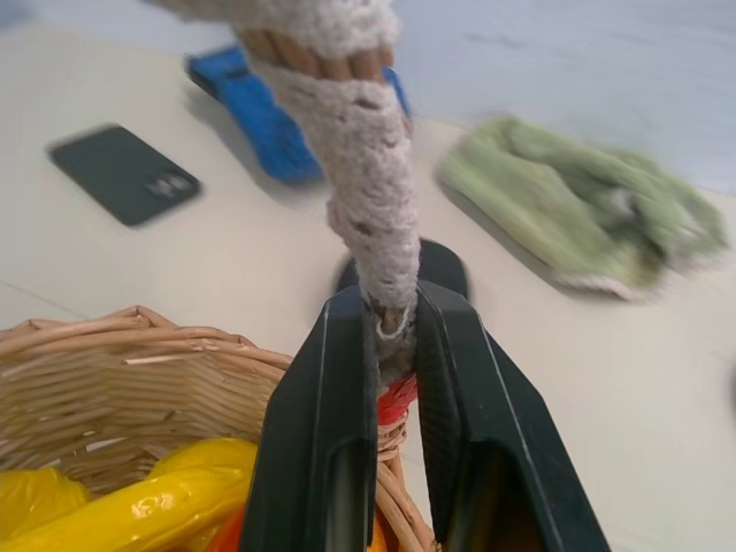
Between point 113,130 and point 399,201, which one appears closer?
point 399,201

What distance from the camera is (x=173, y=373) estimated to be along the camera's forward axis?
0.620 ft

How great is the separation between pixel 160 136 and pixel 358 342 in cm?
44.9

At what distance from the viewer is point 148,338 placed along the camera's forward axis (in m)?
0.18

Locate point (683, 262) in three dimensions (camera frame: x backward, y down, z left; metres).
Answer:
(-0.336, -0.010, -0.241)

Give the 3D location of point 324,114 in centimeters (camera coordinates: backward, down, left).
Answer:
(-5.9, -2.1, 0.5)

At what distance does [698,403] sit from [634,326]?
0.06 m

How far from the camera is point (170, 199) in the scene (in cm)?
37.6

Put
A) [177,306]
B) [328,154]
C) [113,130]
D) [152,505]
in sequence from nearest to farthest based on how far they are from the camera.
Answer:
1. [328,154]
2. [152,505]
3. [177,306]
4. [113,130]

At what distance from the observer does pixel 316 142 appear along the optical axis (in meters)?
0.06

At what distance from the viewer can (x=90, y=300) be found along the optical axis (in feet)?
1.00

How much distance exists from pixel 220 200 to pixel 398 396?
0.32 metres

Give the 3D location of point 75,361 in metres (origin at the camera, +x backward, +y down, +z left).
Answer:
(-0.179, 0.034, 0.114)

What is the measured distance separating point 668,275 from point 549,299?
98 mm

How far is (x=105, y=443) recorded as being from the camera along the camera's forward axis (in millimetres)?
206

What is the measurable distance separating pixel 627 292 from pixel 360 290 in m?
0.31

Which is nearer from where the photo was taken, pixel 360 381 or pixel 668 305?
pixel 360 381

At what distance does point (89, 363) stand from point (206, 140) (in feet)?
1.03

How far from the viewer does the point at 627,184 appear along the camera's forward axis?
1.152 feet

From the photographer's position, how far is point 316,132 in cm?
6.2

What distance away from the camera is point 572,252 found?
331 millimetres

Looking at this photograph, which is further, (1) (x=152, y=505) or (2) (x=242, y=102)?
(2) (x=242, y=102)

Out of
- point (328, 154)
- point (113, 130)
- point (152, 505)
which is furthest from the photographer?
point (113, 130)
